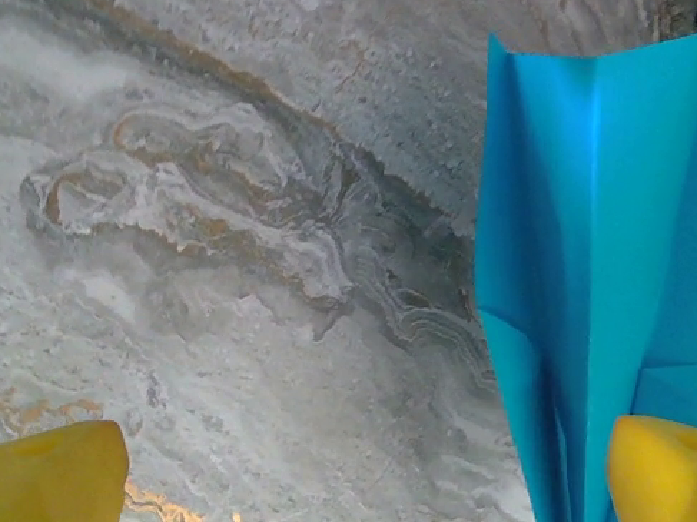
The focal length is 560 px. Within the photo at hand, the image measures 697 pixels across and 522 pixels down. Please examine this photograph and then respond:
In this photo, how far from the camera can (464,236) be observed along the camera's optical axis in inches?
8.87

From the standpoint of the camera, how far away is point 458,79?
0.723 ft

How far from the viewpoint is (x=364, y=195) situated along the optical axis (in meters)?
0.201

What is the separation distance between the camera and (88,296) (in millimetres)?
158

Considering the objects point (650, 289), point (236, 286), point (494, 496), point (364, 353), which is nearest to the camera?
point (650, 289)

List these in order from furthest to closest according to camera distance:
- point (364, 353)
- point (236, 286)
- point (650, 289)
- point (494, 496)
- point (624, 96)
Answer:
point (494, 496) → point (364, 353) → point (236, 286) → point (650, 289) → point (624, 96)

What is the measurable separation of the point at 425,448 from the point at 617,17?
0.223 m

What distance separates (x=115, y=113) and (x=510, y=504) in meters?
0.219

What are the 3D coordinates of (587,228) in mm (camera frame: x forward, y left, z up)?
(135, -58, 8)

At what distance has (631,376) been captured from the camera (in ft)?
0.517

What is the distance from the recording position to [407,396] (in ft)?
0.705

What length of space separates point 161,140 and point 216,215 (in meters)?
0.028

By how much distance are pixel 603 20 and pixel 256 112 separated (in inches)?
7.33

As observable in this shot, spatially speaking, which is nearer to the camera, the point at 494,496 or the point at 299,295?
the point at 299,295

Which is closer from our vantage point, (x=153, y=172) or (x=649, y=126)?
(x=649, y=126)

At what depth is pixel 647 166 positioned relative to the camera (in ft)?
0.459

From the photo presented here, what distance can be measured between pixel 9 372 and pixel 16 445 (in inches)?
3.17

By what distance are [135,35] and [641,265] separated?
15.6 centimetres

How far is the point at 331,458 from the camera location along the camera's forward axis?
20.0cm

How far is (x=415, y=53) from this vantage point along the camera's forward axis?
20.9 centimetres

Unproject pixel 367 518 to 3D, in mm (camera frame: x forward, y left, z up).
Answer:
(208, -7, -94)

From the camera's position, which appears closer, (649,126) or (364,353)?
(649,126)

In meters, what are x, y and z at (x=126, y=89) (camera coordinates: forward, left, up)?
(0.160, 0.064, 0.050)
